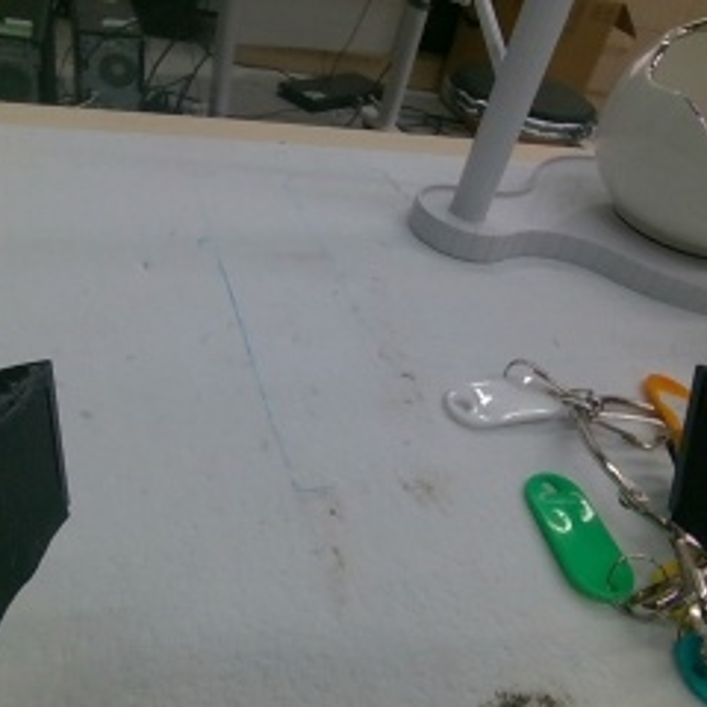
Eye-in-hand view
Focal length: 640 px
Prompt: Which is larger in real life: the green tag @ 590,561 or the white egg-shaped bowl @ 705,195?
(A) the green tag (B) the white egg-shaped bowl
Response: B

Prompt: Which is true of the green tag compared with the white egg-shaped bowl @ 705,195: it is farther from the camera, or it is closer to the camera?
(A) farther (B) closer
Response: B

Prompt: Which horizontal direction in the frame leads the green tag to the white egg-shaped bowl @ 705,195?
(A) left (B) right
Response: B

